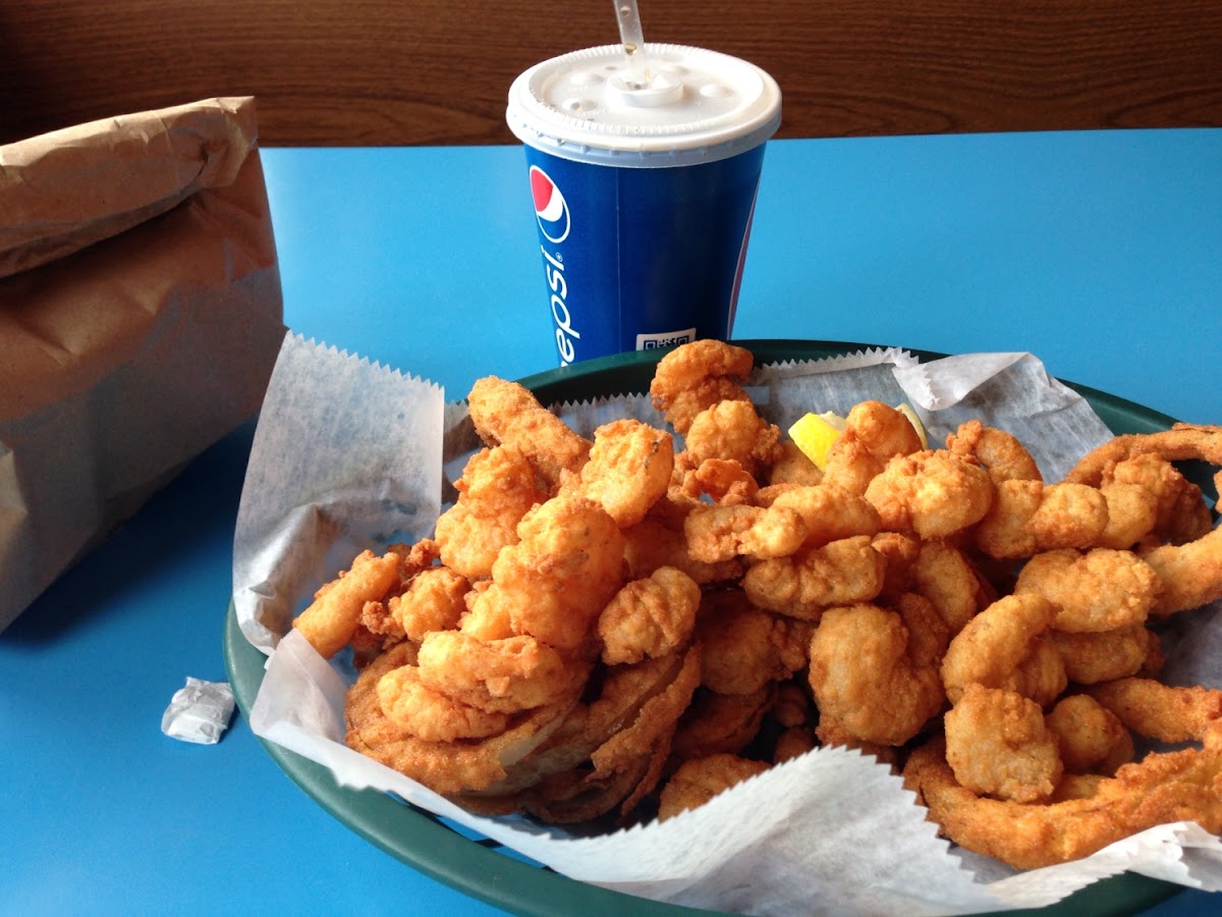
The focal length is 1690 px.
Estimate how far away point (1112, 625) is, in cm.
47.7
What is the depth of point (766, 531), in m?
0.462
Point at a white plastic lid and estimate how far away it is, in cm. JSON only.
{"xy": [646, 109], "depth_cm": 57.7}
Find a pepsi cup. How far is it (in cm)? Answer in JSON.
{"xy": [643, 191], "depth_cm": 57.3}
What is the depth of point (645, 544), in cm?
48.5
